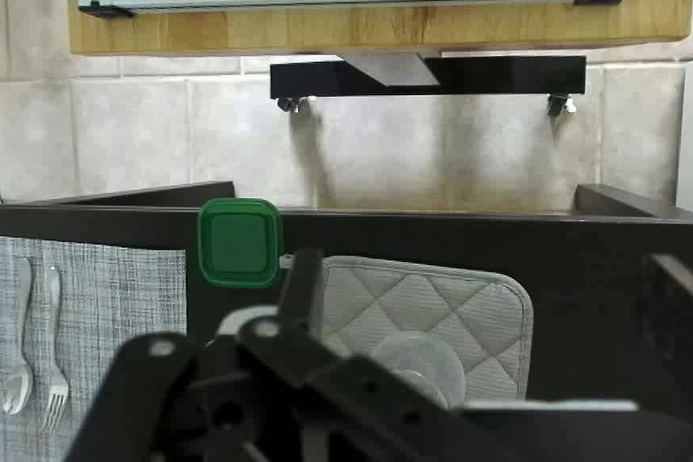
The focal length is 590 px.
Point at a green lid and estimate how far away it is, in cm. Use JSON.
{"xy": [239, 221], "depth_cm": 58.3}
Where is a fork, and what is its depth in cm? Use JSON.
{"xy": [58, 383], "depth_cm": 64.8}
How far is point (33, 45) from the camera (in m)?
1.441
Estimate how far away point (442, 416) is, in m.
0.084
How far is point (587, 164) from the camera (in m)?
1.207
